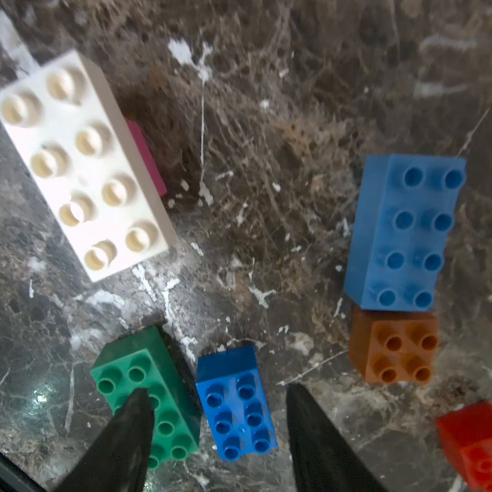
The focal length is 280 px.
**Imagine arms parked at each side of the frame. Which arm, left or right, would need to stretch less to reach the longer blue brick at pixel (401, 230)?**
right

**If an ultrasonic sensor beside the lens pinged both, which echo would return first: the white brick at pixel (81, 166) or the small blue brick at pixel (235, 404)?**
the white brick

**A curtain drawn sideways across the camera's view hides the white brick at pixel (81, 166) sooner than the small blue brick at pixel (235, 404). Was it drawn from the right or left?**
left

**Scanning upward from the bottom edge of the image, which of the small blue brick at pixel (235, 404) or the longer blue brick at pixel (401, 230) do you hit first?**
the small blue brick

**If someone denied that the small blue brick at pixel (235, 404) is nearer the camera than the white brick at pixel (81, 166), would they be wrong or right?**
right

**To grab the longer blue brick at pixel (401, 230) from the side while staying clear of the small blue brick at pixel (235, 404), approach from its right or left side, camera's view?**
right

